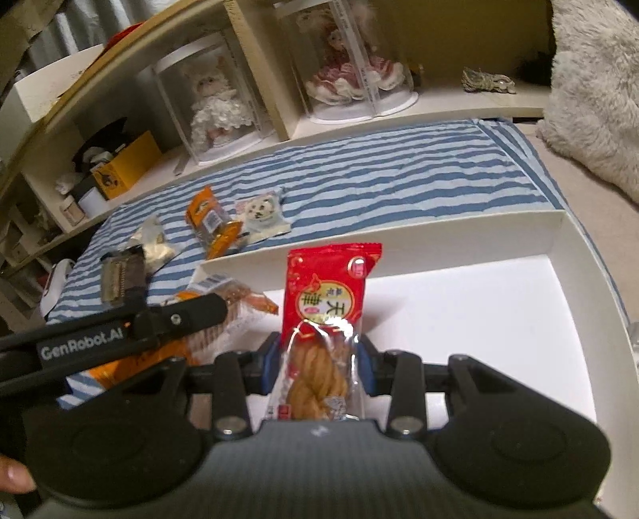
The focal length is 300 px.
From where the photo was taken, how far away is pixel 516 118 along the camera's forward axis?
1.152 feet

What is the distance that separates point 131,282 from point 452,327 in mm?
329

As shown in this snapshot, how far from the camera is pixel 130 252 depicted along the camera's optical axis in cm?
30.0

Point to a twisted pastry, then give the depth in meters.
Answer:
[323, 303], 0.139 meters

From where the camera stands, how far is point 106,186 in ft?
1.863

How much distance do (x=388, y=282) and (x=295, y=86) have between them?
1.312 feet

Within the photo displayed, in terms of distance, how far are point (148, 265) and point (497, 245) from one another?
37.4 centimetres

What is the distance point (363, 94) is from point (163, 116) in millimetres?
585

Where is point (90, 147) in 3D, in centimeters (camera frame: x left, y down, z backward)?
(60.8, -33.1, -56.4)

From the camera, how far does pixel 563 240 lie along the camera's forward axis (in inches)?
6.94

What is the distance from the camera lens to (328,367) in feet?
0.403

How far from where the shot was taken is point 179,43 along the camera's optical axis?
347 mm

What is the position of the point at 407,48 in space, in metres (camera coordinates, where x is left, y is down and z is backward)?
(-0.186, -0.471, -0.476)

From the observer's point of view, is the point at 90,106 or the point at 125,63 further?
the point at 90,106

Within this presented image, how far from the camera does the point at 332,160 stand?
367mm

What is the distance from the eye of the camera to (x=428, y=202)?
27.1cm

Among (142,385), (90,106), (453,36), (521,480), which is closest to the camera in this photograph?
(521,480)

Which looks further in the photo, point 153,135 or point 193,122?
point 153,135
